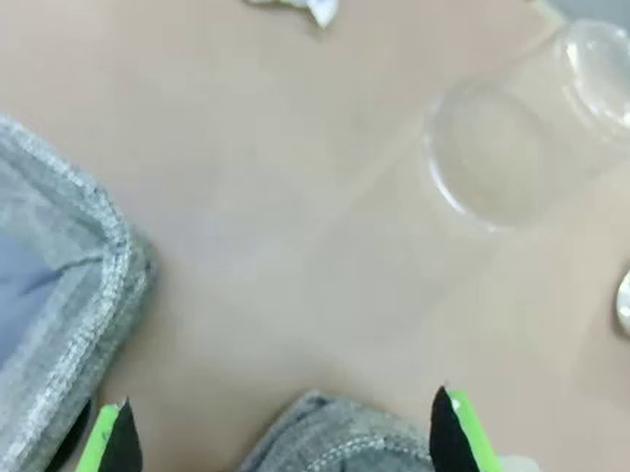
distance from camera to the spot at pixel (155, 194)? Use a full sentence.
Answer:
From the viewpoint of this photo, the spot at pixel (155, 194) is 9.7 inches away.
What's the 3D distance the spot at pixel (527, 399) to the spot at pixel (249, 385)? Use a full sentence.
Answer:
The distance separating the spot at pixel (527, 399) and the spot at pixel (249, 385) is roughly 6.0 inches.
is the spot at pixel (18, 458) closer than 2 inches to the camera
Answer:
no
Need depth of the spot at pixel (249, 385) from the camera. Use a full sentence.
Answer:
Relative to the camera, the spot at pixel (249, 385) sits at a depth of 9.5 inches.
